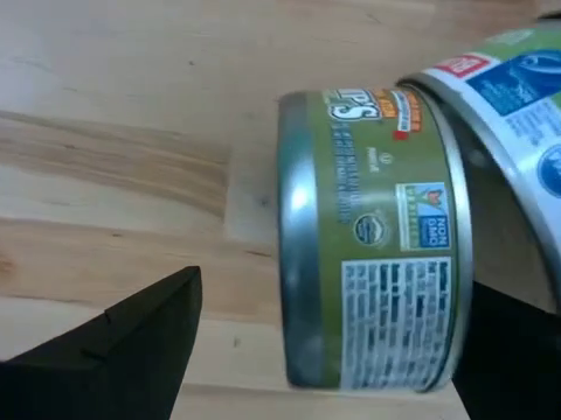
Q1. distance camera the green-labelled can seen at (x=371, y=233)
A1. Depth: 70 mm.

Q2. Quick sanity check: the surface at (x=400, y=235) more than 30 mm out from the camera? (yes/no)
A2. yes

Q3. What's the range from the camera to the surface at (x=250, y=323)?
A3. Roughly 179 mm from the viewpoint.

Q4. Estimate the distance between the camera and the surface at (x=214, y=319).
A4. 177 mm.

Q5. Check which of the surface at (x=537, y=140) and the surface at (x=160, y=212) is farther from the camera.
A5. The surface at (x=160, y=212) is the more distant one.

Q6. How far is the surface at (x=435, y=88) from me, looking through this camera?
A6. 84 mm from the camera.

